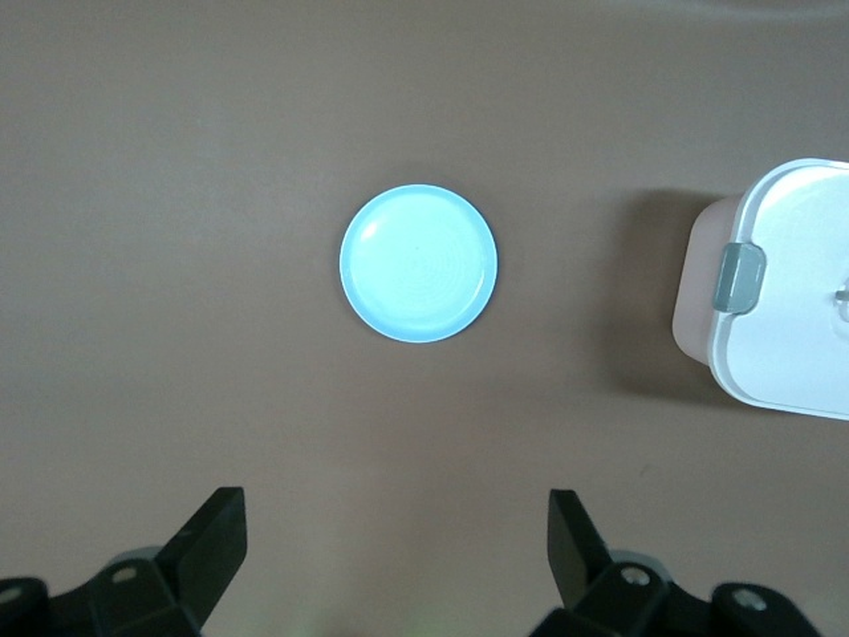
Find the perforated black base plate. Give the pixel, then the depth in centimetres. I can't answer that: there isn't a perforated black base plate in the photo.
In this picture, how far from the camera is the light blue plate? No need to be exact. Approximately 62 cm
